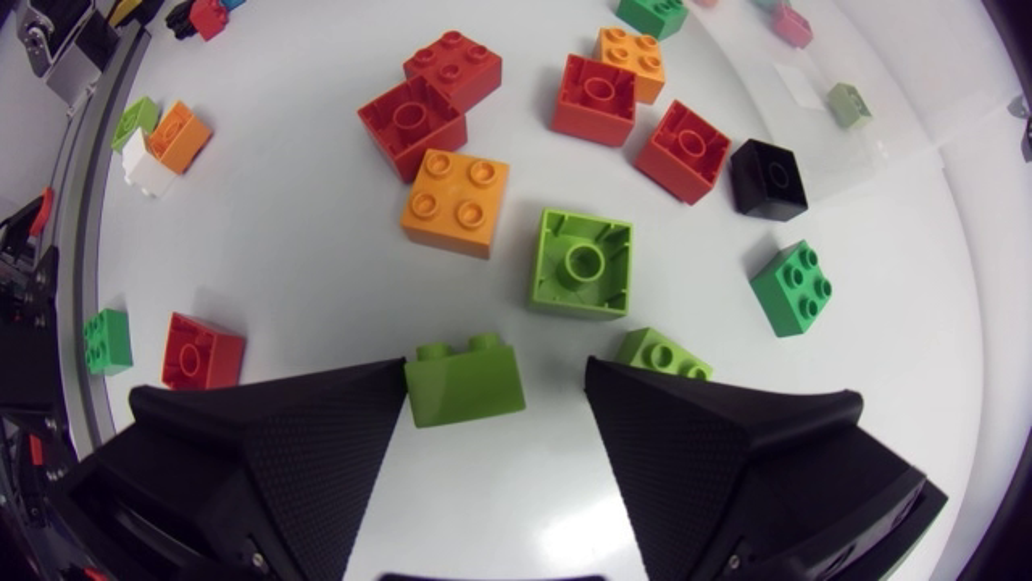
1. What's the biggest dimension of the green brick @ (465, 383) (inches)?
It measures roughly 1.2 inches.
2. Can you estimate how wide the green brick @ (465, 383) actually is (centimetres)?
2.0 centimetres, roughly.
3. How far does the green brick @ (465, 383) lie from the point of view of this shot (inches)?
Approximately 3.8 inches.
